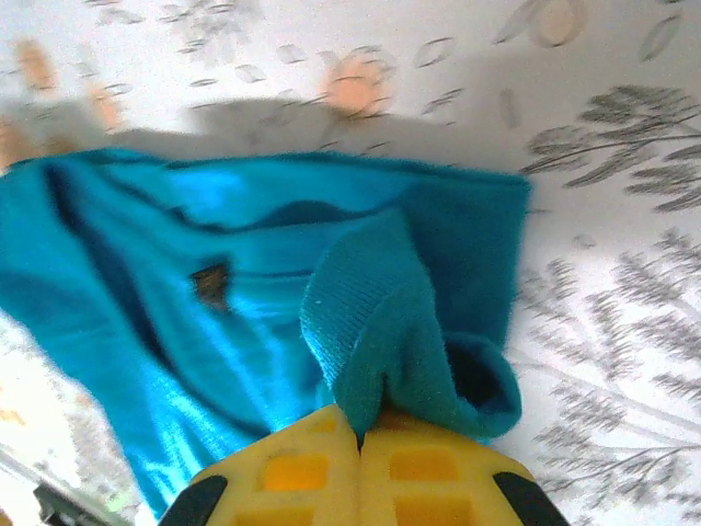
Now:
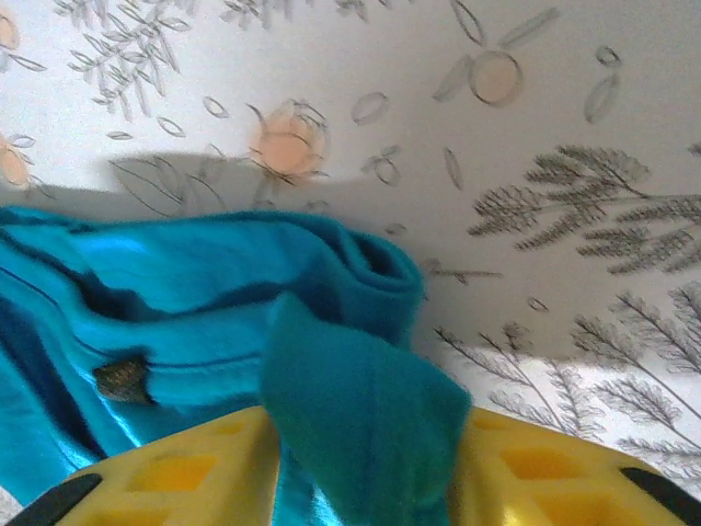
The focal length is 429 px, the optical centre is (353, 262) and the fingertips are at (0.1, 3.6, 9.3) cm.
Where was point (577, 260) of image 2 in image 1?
[626, 197]
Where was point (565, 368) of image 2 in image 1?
[608, 304]
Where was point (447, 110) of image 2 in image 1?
[508, 52]
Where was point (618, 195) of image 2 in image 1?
[671, 134]
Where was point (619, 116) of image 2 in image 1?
[676, 56]
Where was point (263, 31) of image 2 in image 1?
out of view
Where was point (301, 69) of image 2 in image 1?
[373, 17]
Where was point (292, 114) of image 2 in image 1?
[362, 60]
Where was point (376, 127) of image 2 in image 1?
[440, 70]
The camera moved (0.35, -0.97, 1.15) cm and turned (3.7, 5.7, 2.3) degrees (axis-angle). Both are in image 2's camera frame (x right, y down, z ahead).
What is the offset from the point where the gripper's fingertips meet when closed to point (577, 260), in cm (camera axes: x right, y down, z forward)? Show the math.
Same point in image 1: (626, 197)
Lens distortion: small
Without the rotation = (626, 197) rotated by (-3.7, -5.7, -2.3) degrees = (565, 219)
Parallax in y = 219 − 260 = -41 px
Pixels from centre = 219 − 262 = -43 px
Depth = (focal length × move down − pixels from centre × move ahead) ÷ parallax = (429 × (-0.97) − (-43) × 1.15) ÷ (-41) = (-416.13 − (-49.45)) ÷ (-41) = -366.68 ÷ (-41) = 8.9 cm
Right of the camera = (x − centre x) × depth ÷ focal length = (577 − 353) × 8.9 ÷ 429 = 4.6 cm
Down from the camera = (y − centre y) × depth ÷ focal length = (260 − 262) × 8.9 ÷ 429 = 0.0 cm
From the fingertips = (right, down, depth) − fingertips = (4.6, 0.0, 8.9) − (0.1, 3.6, 9.3) = (4.5, -3.6, -0.4) cm
Between the fingers? no
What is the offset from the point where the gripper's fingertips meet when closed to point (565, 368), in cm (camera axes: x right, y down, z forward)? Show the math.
Same point in image 1: (608, 304)
Lens distortion: small
Without the rotation = (608, 304) rotated by (-3.7, -5.7, -2.3) degrees = (557, 320)
Parallax in y = 320 − 368 = -48 px
Pixels from centre = 320 − 262 = 58 px
Depth = (focal length × move down − pixels from centre × move ahead) ÷ parallax = (429 × (-0.97) − 58 × 1.15) ÷ (-48) = (-416.13 − 66.7) ÷ (-48) = -482.83 ÷ (-48) = 10.1 cm
Right of the camera = (x − centre x) × depth ÷ focal length = (565 − 353) × 10.1 ÷ 429 = 5.0 cm
Down from the camera = (y − centre y) × depth ÷ focal length = (368 − 262) × 10.1 ÷ 429 = 2.5 cm
From the fingertips = (right, down, depth) − fingertips = (5.0, 2.5, 10.1) − (0.1, 3.6, 9.3) = (4.9, -1.1, 0.8) cm
Between the fingers? maybe
